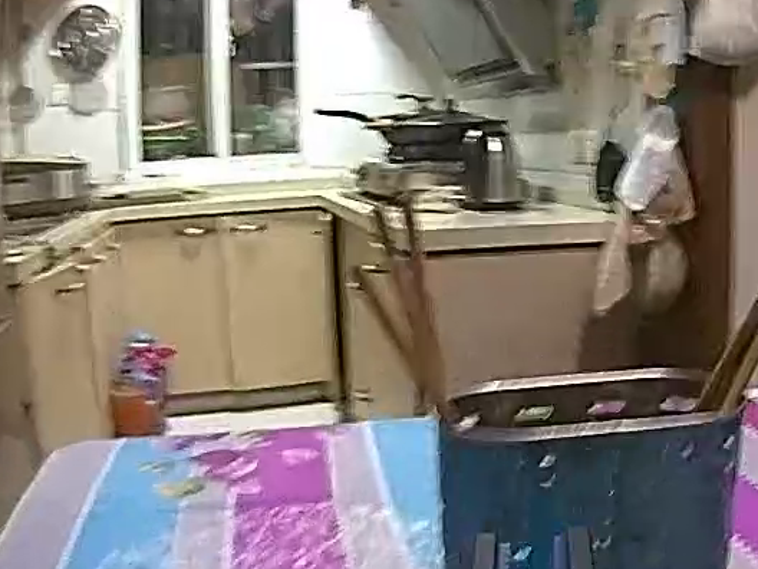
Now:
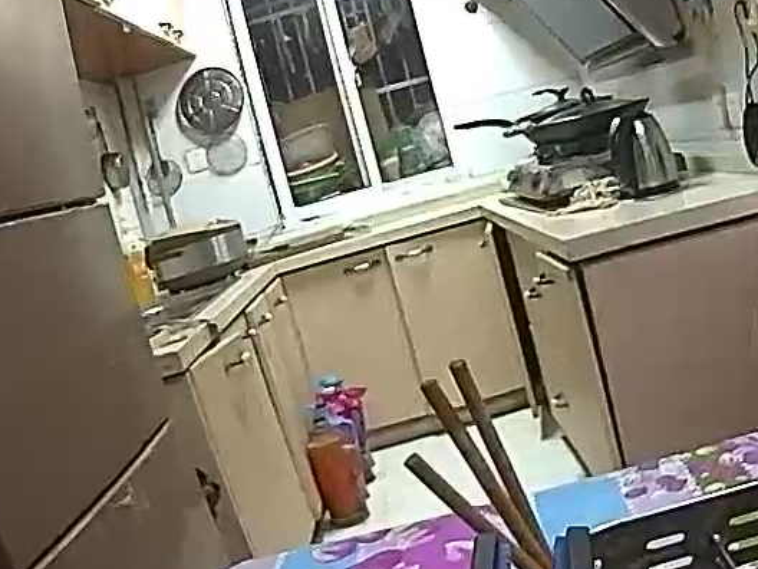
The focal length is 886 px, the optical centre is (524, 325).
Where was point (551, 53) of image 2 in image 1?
[422, 63]
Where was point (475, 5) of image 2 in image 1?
[360, 1]
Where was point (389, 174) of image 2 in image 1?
[238, 148]
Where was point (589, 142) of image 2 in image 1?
[443, 150]
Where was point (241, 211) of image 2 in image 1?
[90, 153]
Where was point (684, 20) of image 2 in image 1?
[558, 54]
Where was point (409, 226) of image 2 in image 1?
[248, 201]
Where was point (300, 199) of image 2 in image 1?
[148, 154]
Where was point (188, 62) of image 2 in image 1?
out of view
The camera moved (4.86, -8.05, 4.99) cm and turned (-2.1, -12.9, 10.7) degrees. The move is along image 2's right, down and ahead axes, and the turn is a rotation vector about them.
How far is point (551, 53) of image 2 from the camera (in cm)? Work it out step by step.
Match in image 1: (422, 63)
Lens distortion: too large to triangulate
Depth by eye ≈ 340.5 cm
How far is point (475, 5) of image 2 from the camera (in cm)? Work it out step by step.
Match in image 1: (360, 1)
Lens distortion: too large to triangulate
Depth by eye ≈ 345.8 cm
